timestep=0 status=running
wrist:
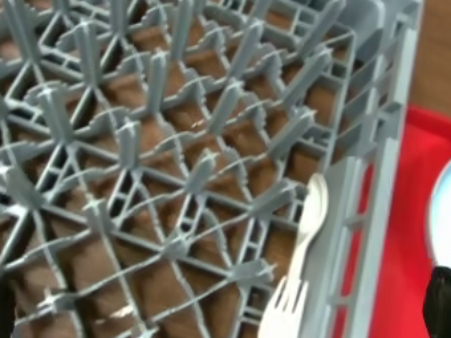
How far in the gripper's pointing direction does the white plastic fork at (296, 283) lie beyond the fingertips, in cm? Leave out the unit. 15.1
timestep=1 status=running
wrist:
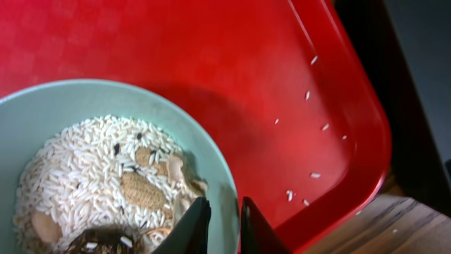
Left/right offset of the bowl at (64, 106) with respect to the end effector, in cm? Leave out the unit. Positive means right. -7.5
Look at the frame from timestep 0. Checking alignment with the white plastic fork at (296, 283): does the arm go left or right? right
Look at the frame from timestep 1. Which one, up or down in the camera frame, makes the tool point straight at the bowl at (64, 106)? up
